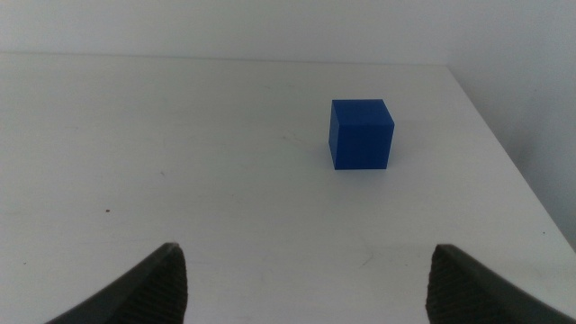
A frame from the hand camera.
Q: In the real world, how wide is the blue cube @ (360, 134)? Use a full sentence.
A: The width of the blue cube @ (360, 134) is 61mm.
